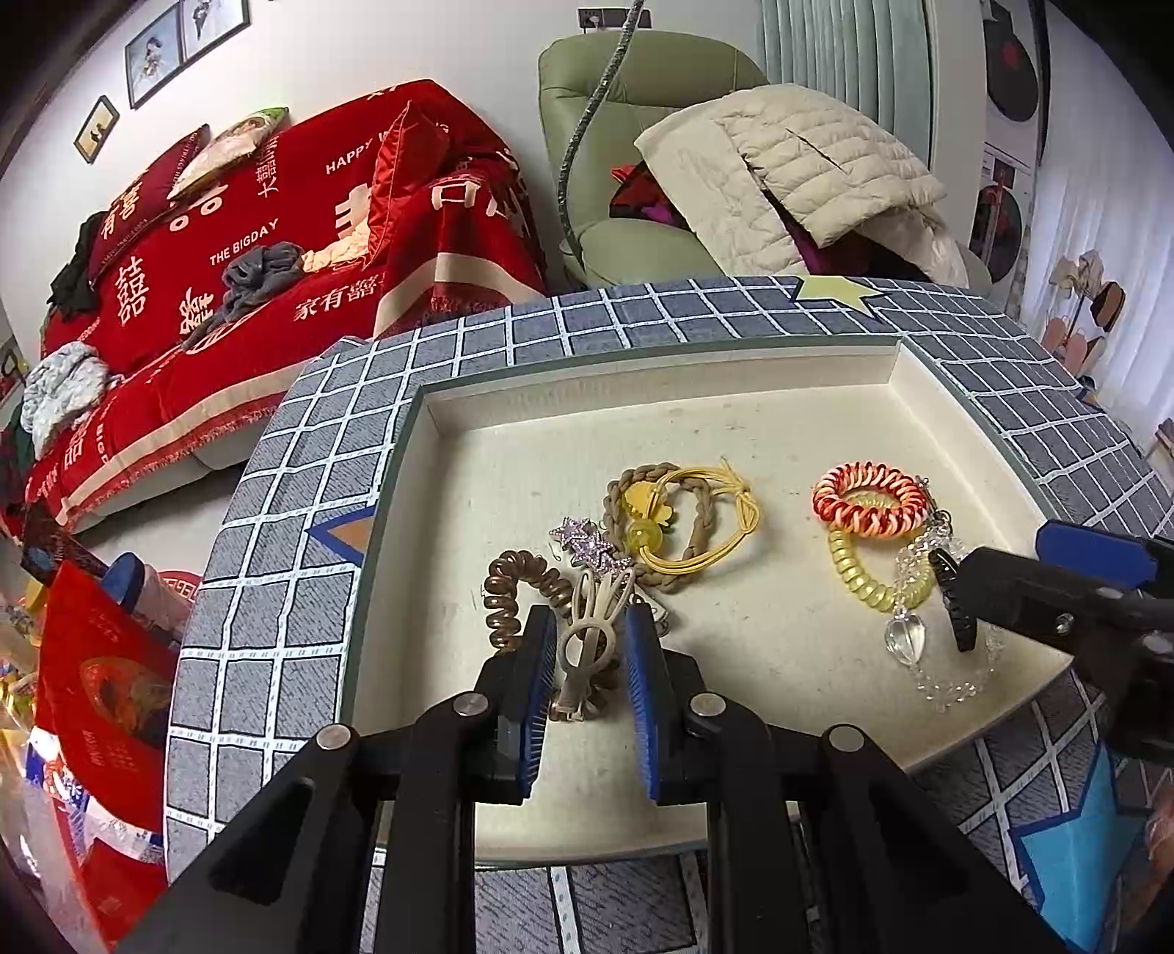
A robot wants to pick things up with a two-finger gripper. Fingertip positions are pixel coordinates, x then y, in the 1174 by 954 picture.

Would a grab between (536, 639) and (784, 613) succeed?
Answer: No

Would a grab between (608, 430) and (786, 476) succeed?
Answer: No

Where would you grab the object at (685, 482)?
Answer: [[608, 473], [718, 602]]

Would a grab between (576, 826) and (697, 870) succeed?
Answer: No

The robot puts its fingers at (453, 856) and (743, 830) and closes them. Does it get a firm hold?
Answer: Yes

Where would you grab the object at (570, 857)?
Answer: [[591, 815], [599, 894]]

